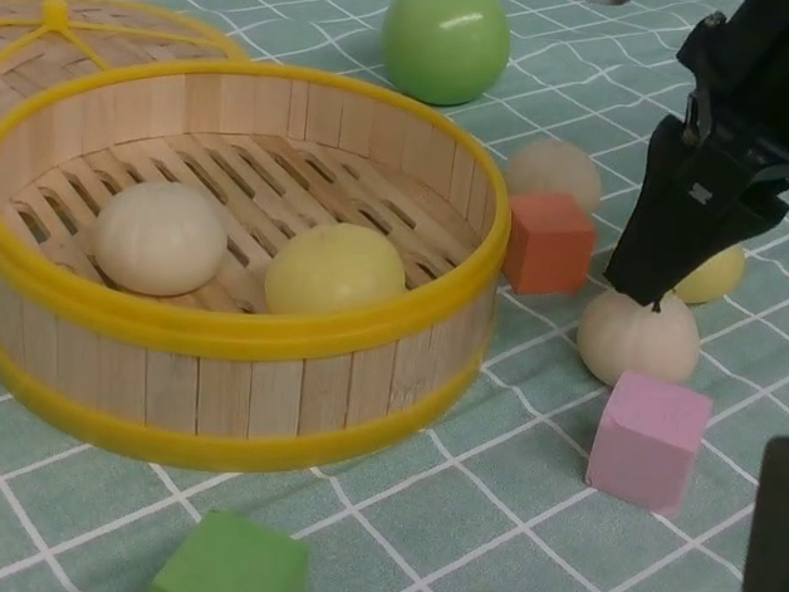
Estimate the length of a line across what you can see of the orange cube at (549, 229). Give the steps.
True size: about 4.7 cm
Opposite edges: (549, 192), (549, 292)
Apparent size = 292 - 192 = 100 px
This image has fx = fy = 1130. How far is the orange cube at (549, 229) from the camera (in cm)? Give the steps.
Depth = focal length * true size / apparent size = 1130 * 4.7 / 100 = 53.1 cm
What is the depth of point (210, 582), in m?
0.319
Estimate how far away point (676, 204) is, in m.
0.431
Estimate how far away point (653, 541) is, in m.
0.400
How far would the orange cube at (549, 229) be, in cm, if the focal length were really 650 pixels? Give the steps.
Depth = focal length * true size / apparent size = 650 * 4.7 / 100 = 30.6 cm
